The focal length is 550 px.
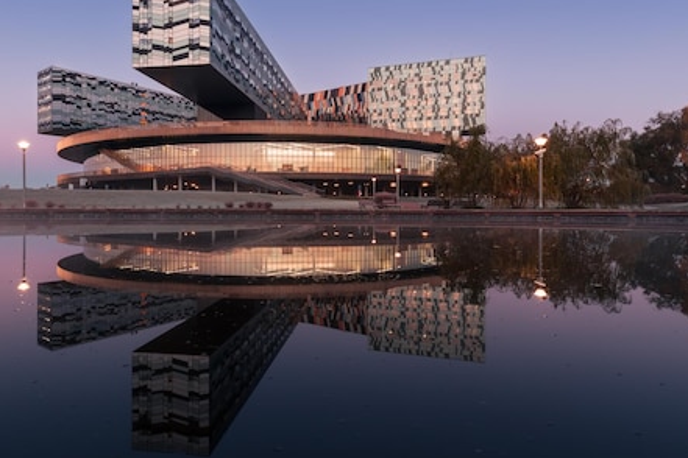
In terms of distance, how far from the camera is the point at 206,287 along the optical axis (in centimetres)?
1201

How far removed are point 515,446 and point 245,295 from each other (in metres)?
7.23

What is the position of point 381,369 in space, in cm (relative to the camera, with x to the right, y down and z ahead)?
(45, 174, 698)

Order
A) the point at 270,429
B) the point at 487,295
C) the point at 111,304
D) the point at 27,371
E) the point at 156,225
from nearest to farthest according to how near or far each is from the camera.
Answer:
1. the point at 270,429
2. the point at 27,371
3. the point at 111,304
4. the point at 487,295
5. the point at 156,225

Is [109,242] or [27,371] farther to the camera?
[109,242]

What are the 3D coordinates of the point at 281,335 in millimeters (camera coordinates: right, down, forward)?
(-960, 1610, 8359)

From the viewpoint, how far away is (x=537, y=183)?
46.3 metres

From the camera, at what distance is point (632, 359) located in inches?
303

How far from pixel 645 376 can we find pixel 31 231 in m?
30.4

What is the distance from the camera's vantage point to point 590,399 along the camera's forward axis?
615 cm

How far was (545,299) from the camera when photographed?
1153 cm

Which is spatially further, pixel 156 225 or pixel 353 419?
pixel 156 225

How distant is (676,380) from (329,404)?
411cm

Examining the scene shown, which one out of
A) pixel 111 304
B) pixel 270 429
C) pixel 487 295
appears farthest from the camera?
pixel 487 295

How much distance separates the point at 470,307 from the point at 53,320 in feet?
24.2

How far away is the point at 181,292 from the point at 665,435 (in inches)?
344

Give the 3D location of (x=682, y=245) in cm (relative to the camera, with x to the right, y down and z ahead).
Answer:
(1365, 61, 2355)

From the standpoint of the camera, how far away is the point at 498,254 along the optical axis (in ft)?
63.7

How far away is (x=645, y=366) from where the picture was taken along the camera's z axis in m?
7.33

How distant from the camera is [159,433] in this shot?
16.1 ft

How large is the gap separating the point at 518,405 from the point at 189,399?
336cm

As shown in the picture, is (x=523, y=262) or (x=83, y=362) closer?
(x=83, y=362)

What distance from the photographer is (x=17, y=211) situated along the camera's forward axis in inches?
1582
